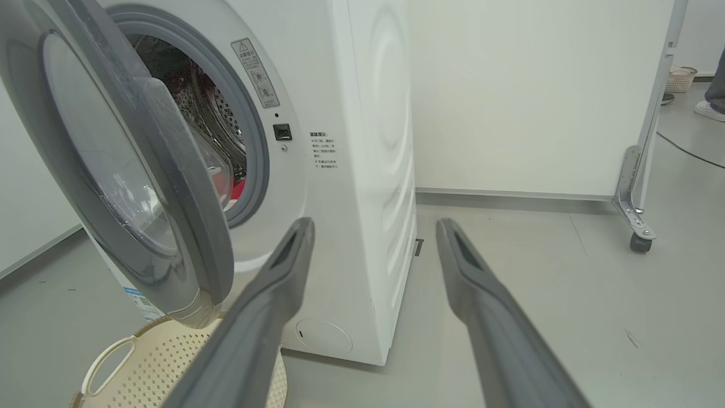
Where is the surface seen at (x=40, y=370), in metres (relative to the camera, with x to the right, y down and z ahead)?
(-0.751, 0.387, 0.673)

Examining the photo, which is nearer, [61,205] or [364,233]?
[364,233]

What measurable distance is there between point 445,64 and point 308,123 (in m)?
0.627

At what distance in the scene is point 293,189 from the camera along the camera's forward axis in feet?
1.423

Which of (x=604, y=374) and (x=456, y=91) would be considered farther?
(x=456, y=91)

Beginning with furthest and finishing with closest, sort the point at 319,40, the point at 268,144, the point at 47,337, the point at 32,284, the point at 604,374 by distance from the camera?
the point at 32,284
the point at 47,337
the point at 604,374
the point at 268,144
the point at 319,40

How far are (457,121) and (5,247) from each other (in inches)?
56.49

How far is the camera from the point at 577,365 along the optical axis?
55.4cm

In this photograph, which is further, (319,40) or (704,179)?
(704,179)

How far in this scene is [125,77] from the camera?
220mm

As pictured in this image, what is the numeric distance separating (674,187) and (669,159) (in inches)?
11.11

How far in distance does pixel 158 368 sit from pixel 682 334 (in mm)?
1007

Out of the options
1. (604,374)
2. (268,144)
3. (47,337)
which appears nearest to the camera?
(268,144)

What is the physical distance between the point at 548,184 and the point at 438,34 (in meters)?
0.534

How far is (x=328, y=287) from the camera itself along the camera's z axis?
1.617 ft

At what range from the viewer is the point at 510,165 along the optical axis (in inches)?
37.16

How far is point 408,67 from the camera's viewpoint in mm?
713

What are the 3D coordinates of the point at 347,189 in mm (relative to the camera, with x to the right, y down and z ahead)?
(-19, -18, 396)

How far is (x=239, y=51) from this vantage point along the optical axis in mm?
368

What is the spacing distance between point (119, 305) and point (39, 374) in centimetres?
22.7

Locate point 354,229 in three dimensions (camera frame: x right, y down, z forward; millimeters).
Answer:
(-11, 35, 424)

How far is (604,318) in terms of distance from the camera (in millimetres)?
637

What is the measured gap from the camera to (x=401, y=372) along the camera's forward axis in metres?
0.583
